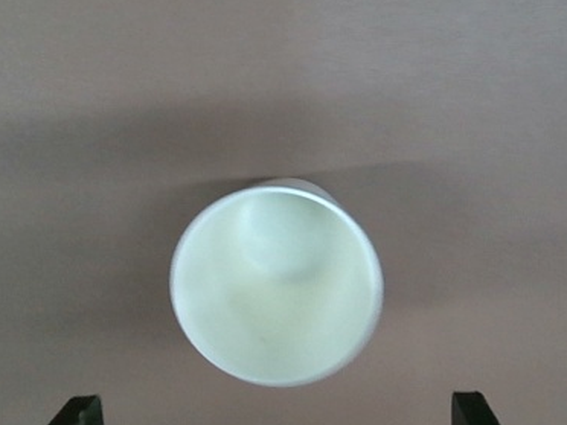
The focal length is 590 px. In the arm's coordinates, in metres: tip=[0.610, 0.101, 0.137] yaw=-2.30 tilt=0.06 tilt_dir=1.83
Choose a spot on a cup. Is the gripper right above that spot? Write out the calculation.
Cup: at (276, 278)
Where the gripper would land: (300, 265)
Error right in the picture ≈ -0.012 m
Error up in the picture ≈ -0.005 m
Picture right, in the arm's axes = (cos(yaw), sin(yaw)) = (cos(-2.30), sin(-2.30)) = (-0.666, -0.746)
Picture up, in the arm's axes = (-sin(yaw), cos(yaw)) = (0.746, -0.666)
Move = error right × picture right + error up × picture up = -0.012 × (-0.666, -0.746) + (-0.005) × (0.746, -0.666) = (0.004, 0.012) m
Goal = tip + move = (0.610, 0.101) + (0.004, 0.012) = (0.614, 0.113) m
Length of the move = √(0.004² + 0.012²) = 0.013 m
Lined up (within 0.02 m)? 0.013 < 0.02, so yes
